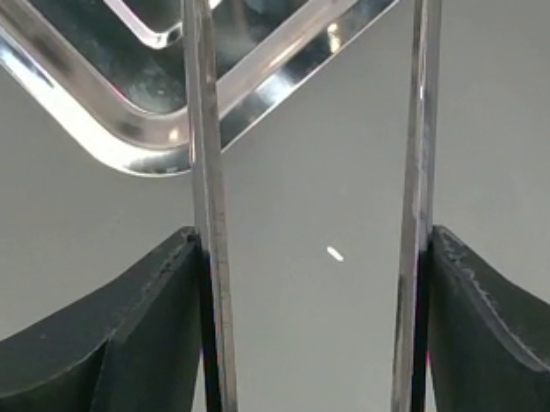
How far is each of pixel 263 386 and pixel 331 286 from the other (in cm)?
5.5

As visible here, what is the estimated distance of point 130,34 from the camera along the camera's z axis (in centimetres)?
24.6

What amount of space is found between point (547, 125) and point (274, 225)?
0.373 feet

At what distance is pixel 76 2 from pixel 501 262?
0.19 m

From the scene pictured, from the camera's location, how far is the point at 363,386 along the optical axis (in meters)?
0.30

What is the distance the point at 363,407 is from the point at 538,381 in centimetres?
24.5

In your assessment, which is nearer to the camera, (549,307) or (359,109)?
(549,307)

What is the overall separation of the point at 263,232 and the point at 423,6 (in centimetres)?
10.6

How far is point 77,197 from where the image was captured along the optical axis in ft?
0.88

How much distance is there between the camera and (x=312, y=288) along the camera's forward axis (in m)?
0.28

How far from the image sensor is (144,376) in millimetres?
99

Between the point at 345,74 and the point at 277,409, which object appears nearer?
the point at 345,74

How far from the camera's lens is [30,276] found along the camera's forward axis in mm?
281

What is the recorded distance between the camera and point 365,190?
0.881 ft

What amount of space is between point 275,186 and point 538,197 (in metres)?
0.10

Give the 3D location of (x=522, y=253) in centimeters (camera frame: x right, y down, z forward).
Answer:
(10.2, 1.9, 27.9)

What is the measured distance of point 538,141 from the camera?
0.26m

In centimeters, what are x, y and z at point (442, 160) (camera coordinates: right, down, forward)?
(6.5, -1.8, 26.4)

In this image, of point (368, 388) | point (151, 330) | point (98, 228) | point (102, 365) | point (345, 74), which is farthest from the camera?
point (368, 388)

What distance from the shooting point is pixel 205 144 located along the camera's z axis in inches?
10.02

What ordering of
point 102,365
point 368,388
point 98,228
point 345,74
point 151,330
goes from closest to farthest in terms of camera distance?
point 102,365 → point 151,330 → point 345,74 → point 98,228 → point 368,388

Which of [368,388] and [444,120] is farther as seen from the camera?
[368,388]

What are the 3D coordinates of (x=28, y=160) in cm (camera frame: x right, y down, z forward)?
(-9.3, -1.8, 26.4)
